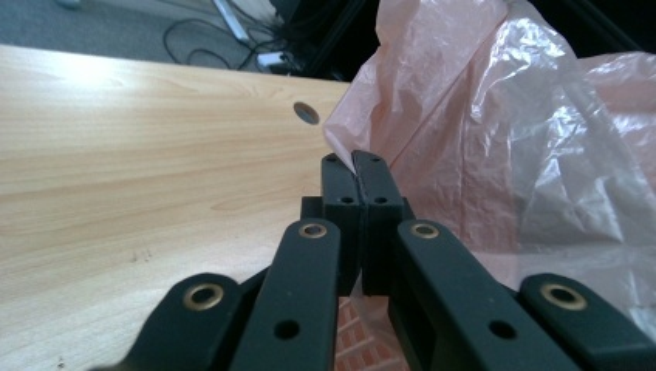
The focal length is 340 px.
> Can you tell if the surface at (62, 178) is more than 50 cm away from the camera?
No
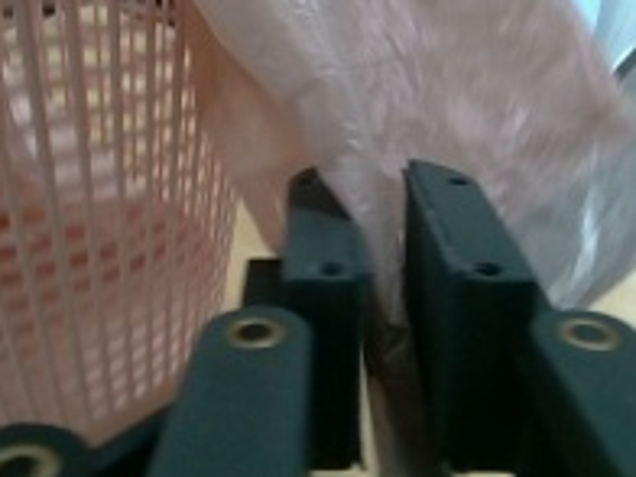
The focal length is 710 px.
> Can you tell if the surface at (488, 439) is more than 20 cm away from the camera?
No
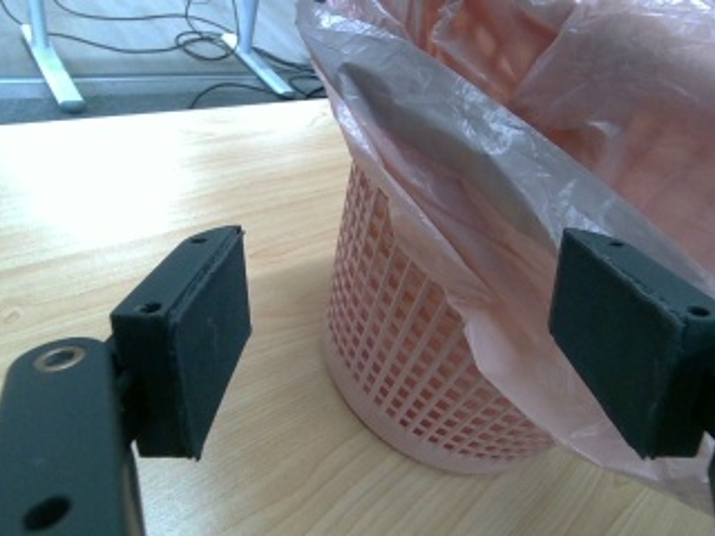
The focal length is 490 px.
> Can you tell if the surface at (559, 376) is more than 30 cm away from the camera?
No
